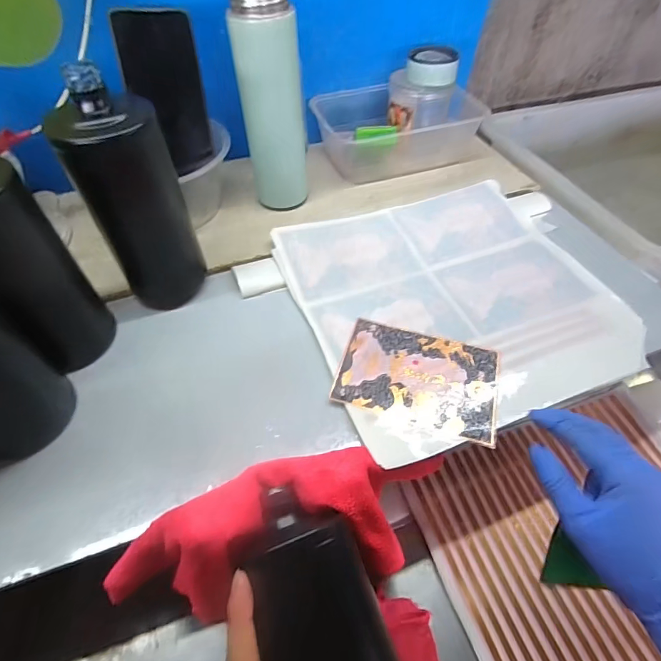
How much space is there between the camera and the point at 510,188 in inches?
20.80

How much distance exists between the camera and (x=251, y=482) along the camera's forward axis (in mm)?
283

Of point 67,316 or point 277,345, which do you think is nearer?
point 67,316

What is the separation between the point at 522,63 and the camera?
0.65m

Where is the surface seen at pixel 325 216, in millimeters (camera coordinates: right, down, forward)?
(-7, -140, 499)

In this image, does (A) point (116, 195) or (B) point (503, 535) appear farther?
(B) point (503, 535)

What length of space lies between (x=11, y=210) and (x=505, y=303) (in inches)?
16.63

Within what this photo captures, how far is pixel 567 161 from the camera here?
0.75m

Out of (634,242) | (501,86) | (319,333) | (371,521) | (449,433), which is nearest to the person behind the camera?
(371,521)

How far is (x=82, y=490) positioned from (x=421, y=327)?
358 millimetres

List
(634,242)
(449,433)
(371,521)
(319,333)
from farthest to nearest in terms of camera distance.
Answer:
1. (634,242)
2. (319,333)
3. (449,433)
4. (371,521)

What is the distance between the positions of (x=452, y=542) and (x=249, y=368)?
0.27m

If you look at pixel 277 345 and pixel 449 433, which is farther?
pixel 277 345

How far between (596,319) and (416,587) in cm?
30.4

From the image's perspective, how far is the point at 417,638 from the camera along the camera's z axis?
11.92 inches

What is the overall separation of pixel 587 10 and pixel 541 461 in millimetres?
706

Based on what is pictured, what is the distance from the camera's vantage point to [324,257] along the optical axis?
443mm

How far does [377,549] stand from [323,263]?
275 mm

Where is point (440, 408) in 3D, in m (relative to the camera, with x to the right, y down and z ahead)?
(0.092, 0.065, 0.339)

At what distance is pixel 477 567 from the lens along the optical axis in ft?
1.20

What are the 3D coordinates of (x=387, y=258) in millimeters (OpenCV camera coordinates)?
(63, -80, 448)

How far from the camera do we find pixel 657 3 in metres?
0.65

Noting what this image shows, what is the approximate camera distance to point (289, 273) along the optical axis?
0.43 metres
